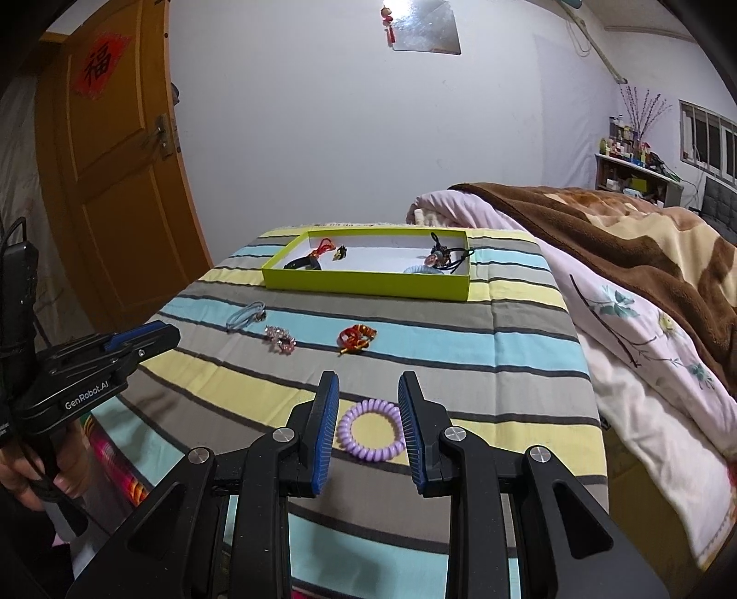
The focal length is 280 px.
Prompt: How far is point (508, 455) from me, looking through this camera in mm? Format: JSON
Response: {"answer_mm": 71}

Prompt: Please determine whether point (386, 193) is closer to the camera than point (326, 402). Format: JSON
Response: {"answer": false}

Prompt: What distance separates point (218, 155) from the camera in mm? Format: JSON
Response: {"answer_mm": 1103}

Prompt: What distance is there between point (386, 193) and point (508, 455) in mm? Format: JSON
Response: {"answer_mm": 1480}

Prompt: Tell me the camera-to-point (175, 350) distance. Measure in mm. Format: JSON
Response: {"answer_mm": 299}

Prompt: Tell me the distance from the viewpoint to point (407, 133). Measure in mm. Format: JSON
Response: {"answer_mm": 1240}

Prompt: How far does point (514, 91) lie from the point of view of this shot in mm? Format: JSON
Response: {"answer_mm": 1149}

